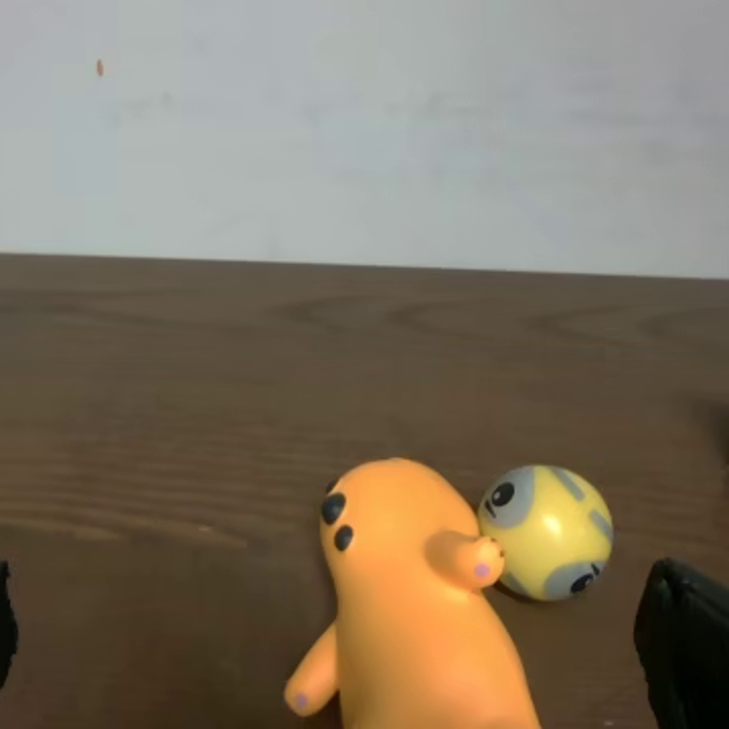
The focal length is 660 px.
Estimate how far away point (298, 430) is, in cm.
40.1
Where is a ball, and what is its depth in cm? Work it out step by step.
Location: (547, 531)
Opposite edges: (526, 466), (571, 597)
Size in pixels = √((571 − 526)² + (597 − 466)²) = 139 px
Actual size ≈ 5.6 cm
Distance from the camera = focal length × actual size / size in pixels = 660 × 5.6 / 139 = 26.6 cm
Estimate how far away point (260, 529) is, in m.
0.332
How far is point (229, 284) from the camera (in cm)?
57.4
